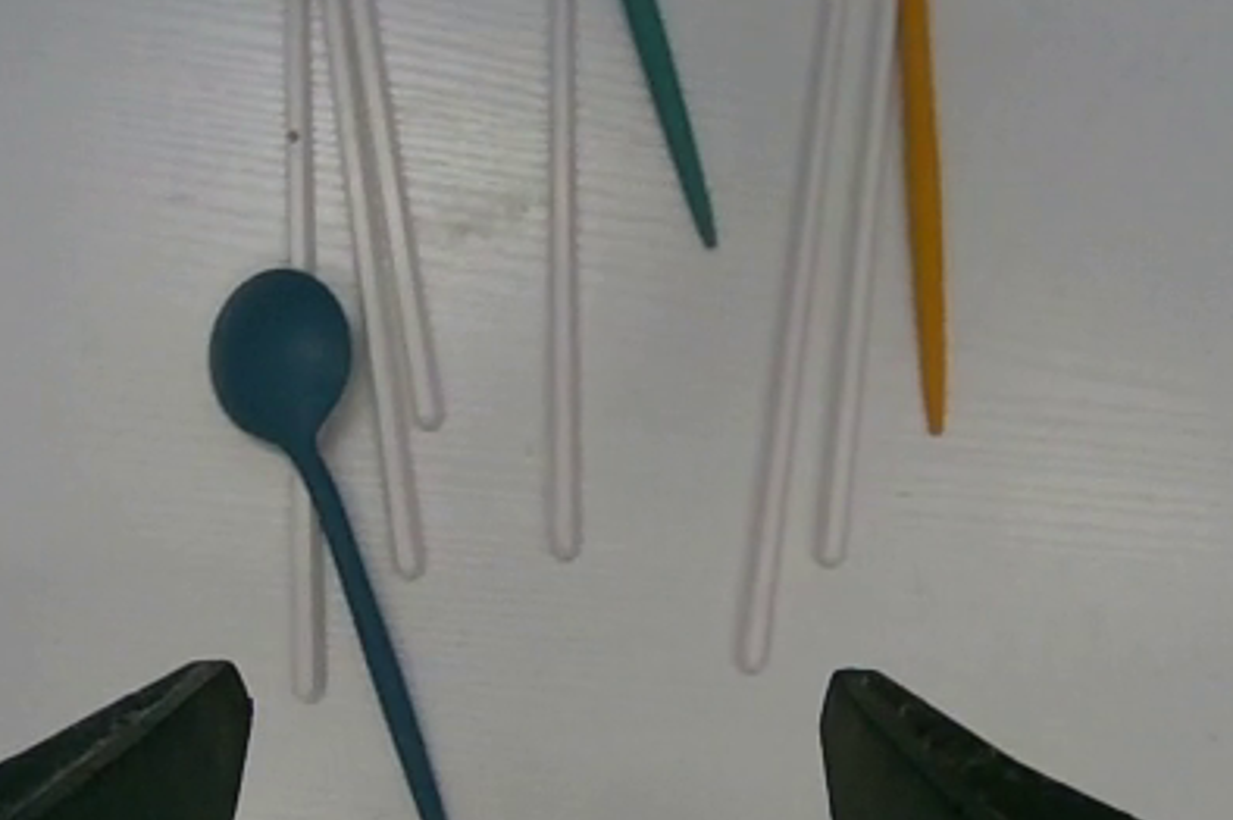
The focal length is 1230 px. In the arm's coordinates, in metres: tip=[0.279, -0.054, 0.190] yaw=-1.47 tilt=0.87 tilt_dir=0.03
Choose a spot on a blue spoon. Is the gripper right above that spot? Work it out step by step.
Blue spoon: at (348, 564)
Where the gripper would land: (507, 602)
Gap right in the image ≈ -0.041 m
Gap up in the image ≈ 0.010 m
Image right, in the arm's axes = (cos(yaw), sin(yaw)) = (cos(-1.47), sin(-1.47)) = (0.101, -0.995)
Image up, in the arm's axes = (-sin(yaw), cos(yaw)) = (0.995, 0.101)
Move = gap right × image right + gap up × image up = -0.041 × (0.101, -0.995) + 0.010 × (0.995, 0.101) = (0.006, 0.042) m
New position = tip + move = (0.279, -0.054) + (0.006, 0.042) = (0.285, -0.012) m
Distance to move = √(0.006² + 0.042²) = 0.042 m
Lined up (within 0.02 m)? 0.042 ≥ 0.02, so no
